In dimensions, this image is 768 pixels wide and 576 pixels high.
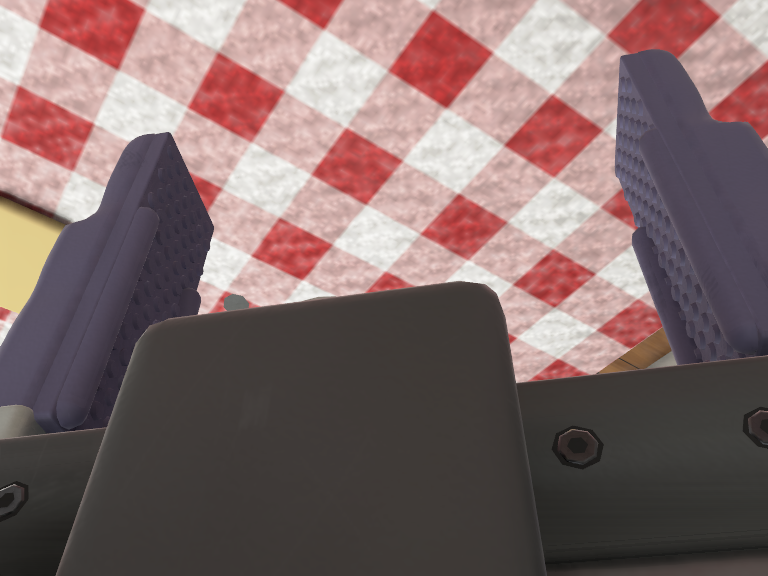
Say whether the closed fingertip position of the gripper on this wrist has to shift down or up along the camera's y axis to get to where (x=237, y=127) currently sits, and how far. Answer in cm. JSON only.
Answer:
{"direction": "up", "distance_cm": 2.6}

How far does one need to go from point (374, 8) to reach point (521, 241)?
111mm

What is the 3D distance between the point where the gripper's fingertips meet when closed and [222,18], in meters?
0.100

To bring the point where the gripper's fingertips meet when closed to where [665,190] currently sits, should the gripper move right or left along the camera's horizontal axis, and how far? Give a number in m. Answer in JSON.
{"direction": "right", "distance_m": 0.042}

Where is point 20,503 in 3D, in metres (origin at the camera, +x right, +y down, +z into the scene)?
(-0.039, 0.023, 0.076)

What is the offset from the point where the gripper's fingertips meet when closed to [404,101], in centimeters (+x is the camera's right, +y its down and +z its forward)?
(0.4, -3.3, 8.5)

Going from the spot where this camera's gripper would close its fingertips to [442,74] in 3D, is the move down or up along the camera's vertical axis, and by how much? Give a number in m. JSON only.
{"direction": "up", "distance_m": 0.040}

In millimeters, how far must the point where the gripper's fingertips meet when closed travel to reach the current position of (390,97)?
91

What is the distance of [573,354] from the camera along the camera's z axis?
1.091 feet

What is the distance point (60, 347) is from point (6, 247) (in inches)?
7.92

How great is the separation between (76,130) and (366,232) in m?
0.113

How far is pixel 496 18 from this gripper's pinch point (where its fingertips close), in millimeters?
90

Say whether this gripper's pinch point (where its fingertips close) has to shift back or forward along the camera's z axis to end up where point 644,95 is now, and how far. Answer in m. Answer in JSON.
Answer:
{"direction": "back", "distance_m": 0.028}

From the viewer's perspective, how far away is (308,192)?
0.877 ft

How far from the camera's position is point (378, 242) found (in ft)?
0.934

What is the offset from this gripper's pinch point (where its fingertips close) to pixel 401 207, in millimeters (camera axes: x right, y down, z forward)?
(4, -1, 117)

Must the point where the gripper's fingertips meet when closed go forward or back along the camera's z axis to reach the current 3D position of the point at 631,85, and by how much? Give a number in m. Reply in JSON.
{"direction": "back", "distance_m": 0.022}

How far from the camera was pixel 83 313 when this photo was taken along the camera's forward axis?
11.3cm

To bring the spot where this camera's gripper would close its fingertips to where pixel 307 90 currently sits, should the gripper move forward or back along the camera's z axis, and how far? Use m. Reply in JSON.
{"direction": "forward", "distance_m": 0.082}

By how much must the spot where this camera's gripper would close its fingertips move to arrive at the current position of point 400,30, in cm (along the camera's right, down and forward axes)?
(0.2, -5.1, 6.7)
